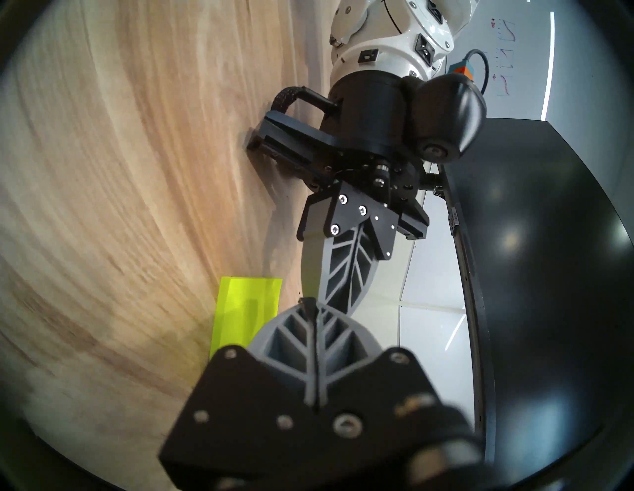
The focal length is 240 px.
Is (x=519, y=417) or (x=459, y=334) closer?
(x=519, y=417)

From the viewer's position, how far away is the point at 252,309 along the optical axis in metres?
0.147

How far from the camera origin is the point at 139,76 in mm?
63

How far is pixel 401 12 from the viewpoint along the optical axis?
0.498 feet

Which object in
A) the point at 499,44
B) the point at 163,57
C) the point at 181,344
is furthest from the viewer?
the point at 499,44

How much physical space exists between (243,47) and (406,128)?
10.4 centimetres

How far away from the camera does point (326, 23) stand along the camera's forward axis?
0.858 feet

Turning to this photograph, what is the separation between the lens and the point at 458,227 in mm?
377

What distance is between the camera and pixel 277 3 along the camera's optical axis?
137 millimetres

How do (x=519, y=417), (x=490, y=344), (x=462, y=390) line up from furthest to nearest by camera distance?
(x=462, y=390) > (x=490, y=344) > (x=519, y=417)

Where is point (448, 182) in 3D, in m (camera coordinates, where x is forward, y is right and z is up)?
(0.457, 0.266, 0.114)

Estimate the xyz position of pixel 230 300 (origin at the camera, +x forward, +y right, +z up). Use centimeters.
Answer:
(12.3, -4.3, -3.1)

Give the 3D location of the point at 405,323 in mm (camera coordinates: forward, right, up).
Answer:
(2629, 1028, -945)

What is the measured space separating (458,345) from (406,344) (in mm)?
723

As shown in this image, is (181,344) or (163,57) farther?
(181,344)

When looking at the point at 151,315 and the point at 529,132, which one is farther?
the point at 529,132

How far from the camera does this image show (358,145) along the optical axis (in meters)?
0.139

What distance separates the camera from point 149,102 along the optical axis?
69 mm

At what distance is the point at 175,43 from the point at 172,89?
0.018 meters

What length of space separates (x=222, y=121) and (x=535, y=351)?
37.5cm

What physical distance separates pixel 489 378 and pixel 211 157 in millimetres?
330

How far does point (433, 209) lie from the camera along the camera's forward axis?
2067 millimetres

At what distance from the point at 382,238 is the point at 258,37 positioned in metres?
0.144
